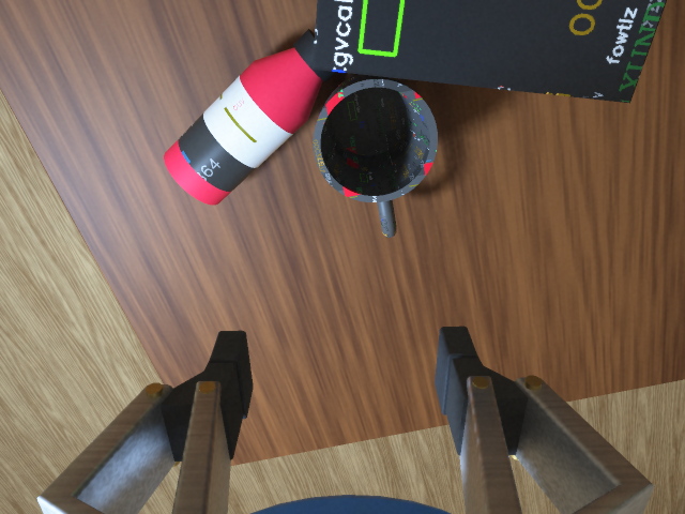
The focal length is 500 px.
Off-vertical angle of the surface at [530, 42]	90 degrees
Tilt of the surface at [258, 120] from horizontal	4 degrees
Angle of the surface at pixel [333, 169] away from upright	4 degrees
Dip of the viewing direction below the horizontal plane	62 degrees
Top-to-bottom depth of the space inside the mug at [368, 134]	3 in
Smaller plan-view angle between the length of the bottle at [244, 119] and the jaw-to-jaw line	41 degrees
